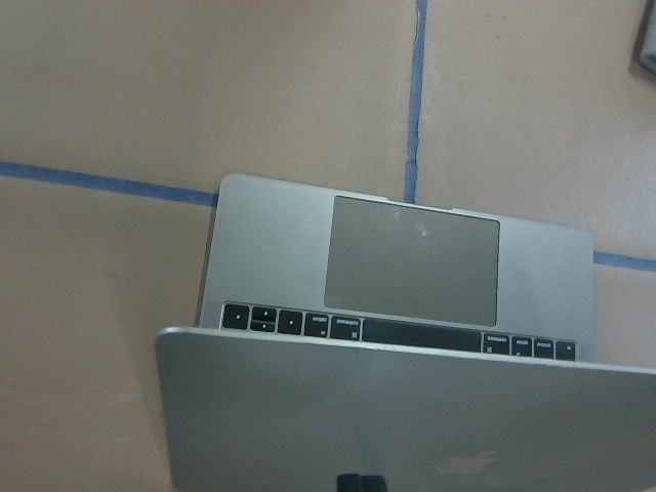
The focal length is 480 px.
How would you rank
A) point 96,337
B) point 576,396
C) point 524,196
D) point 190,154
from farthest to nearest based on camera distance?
point 524,196 > point 190,154 > point 96,337 > point 576,396

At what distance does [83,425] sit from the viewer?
310mm

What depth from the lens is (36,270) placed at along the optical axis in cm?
32.1

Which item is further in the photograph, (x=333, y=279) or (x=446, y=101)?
(x=446, y=101)

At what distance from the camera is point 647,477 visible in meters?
0.24

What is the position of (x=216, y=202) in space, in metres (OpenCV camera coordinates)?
(-0.082, -0.034, 0.352)

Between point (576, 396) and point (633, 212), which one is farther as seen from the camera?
point (633, 212)

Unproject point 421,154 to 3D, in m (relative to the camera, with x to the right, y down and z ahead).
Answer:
(0.076, -0.078, 0.391)

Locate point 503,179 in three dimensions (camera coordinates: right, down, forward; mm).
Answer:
(147, -58, 401)

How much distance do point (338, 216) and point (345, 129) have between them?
0.07m

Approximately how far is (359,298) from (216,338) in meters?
0.22

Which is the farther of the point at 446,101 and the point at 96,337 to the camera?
the point at 446,101

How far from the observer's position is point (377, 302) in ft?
1.16

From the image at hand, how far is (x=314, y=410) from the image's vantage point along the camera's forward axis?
0.562 ft

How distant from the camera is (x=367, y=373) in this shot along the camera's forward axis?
0.508ft

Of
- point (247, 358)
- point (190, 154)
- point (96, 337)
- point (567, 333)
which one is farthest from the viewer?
point (567, 333)

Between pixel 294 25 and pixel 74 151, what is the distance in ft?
0.65

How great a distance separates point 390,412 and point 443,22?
0.36m

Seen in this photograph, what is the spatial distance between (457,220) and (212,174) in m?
0.19

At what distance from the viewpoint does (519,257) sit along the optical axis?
1.251 feet

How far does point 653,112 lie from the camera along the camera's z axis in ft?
1.46

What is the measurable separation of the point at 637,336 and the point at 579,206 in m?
0.12

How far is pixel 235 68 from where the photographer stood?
37.3 cm
